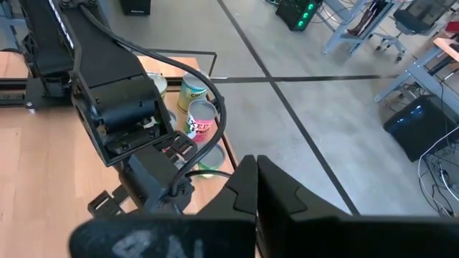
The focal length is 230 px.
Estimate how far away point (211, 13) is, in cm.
303.7
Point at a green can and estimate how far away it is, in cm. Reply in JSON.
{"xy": [193, 89], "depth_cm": 55.3}
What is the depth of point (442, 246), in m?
0.034
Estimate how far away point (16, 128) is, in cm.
50.1
